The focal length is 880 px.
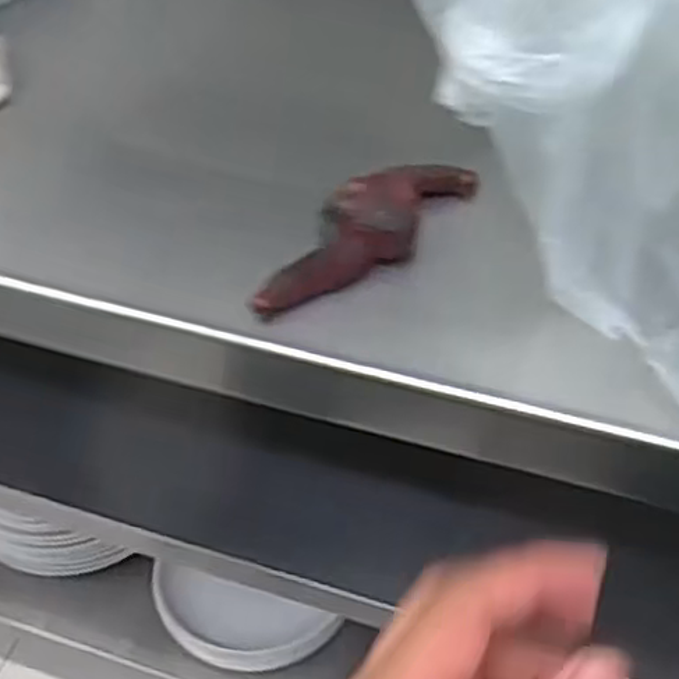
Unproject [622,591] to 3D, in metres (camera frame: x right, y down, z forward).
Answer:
(0.234, 0.209, 0.730)

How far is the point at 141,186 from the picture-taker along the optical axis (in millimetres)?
888

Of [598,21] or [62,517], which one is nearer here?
[598,21]

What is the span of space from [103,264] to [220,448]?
0.815ft

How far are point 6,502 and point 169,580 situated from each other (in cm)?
21.7

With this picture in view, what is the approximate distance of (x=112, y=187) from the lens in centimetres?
86.1

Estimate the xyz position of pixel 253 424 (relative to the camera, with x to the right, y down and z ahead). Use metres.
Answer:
(-0.073, 0.072, 0.753)

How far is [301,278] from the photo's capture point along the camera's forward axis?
15.90 inches

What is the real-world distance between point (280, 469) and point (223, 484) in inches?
2.00

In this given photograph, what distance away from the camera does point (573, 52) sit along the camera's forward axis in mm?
281

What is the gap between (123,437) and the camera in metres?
0.764

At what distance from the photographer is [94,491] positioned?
754 mm

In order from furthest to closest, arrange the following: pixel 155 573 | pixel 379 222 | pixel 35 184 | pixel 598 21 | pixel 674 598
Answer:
pixel 155 573 → pixel 35 184 → pixel 674 598 → pixel 379 222 → pixel 598 21

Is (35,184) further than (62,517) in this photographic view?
No

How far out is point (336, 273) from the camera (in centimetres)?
41.0

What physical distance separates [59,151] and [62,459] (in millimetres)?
272

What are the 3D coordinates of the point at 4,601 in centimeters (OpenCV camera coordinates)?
(-40.6, 31.8, 109.4)

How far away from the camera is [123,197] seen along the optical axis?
87.6 centimetres

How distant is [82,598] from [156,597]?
11.3 centimetres

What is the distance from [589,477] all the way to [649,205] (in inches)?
16.23

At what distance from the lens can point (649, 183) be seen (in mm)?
348

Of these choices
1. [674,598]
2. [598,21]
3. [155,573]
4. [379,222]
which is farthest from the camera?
[155,573]
